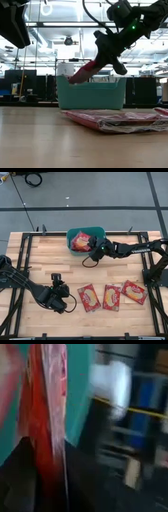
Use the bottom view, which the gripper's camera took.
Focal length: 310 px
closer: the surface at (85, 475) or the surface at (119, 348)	the surface at (85, 475)
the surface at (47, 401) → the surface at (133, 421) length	385 centimeters
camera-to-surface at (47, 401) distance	9 centimeters
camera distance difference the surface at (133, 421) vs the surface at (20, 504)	383 centimeters
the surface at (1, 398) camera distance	23 centimeters
